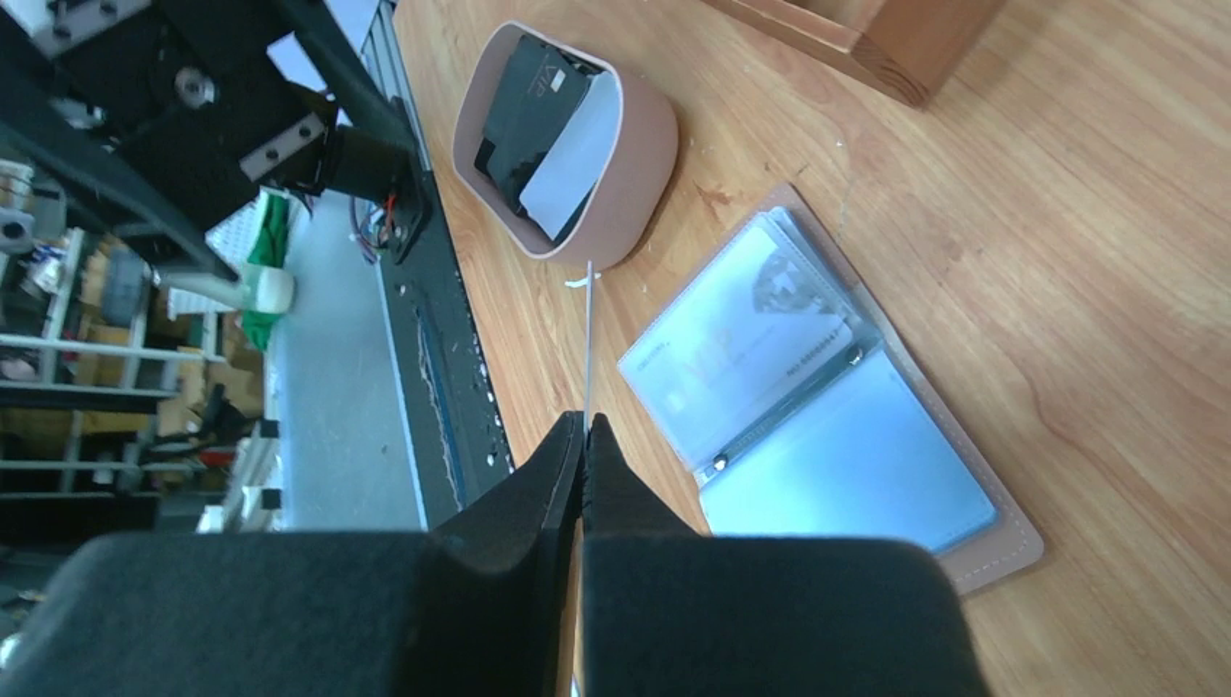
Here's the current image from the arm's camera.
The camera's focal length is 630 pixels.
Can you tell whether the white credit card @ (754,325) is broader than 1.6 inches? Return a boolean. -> true
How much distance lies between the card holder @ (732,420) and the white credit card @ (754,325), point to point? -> The card holder @ (732,420) and the white credit card @ (754,325) sit about 1.5 inches from each other.
